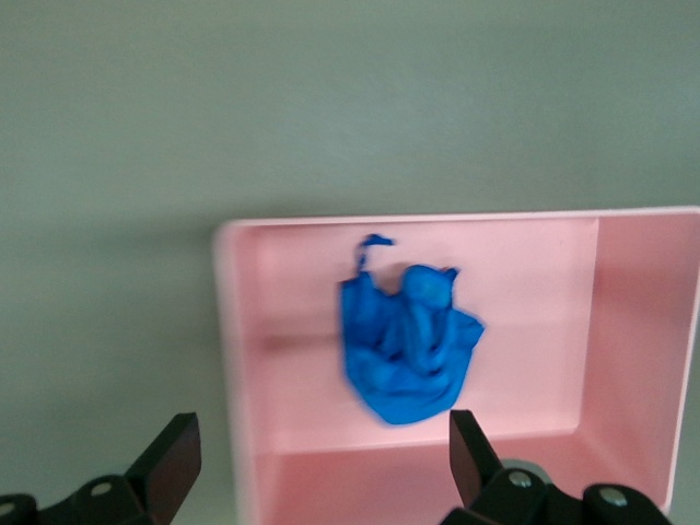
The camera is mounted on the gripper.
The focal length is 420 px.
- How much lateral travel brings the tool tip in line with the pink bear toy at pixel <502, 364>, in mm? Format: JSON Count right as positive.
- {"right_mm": null}
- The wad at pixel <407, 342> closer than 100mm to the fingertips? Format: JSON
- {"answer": false}
